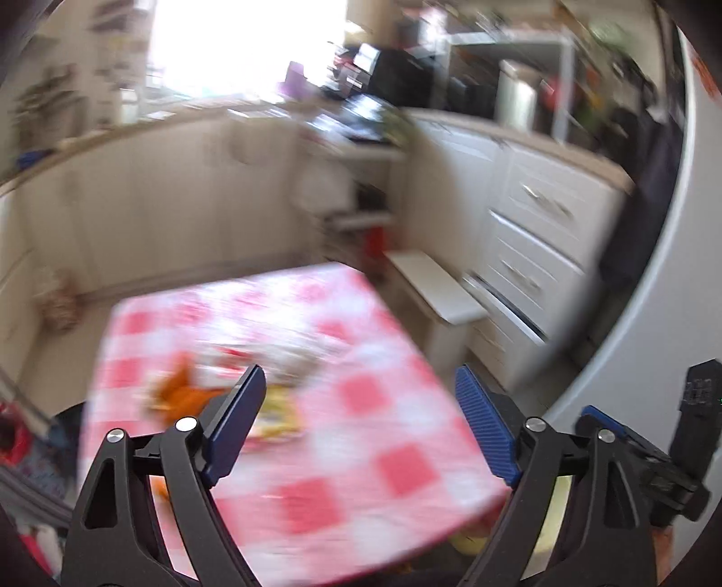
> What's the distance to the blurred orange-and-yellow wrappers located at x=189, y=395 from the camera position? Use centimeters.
27.1
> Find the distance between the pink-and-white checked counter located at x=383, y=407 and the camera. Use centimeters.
31.9
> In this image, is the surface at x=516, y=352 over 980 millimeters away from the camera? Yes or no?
No
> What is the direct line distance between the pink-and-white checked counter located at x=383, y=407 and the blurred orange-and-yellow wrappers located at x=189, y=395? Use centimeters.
23.7
